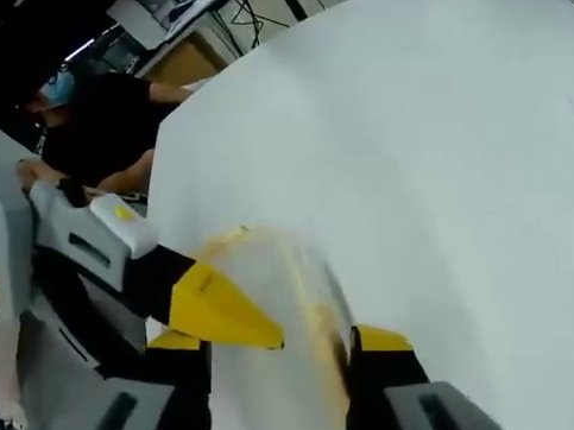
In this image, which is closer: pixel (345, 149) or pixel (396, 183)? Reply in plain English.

Between pixel (345, 149) and pixel (396, 183), the one more in the foreground is pixel (396, 183).

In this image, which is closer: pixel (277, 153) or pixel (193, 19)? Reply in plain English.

Between pixel (277, 153) and pixel (193, 19), the one more in the foreground is pixel (277, 153).

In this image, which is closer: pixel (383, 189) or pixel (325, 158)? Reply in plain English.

Between pixel (383, 189) and pixel (325, 158), the one more in the foreground is pixel (383, 189).

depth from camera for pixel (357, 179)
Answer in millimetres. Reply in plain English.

The distance between the lens and pixel (357, 179) is 205 mm.

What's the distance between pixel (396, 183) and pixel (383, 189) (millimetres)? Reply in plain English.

The distance from pixel (396, 183) to pixel (383, 189) is 12 mm.

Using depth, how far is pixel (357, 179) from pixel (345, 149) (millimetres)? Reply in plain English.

The direct distance between pixel (357, 179) and pixel (345, 149) works out to 37 mm.

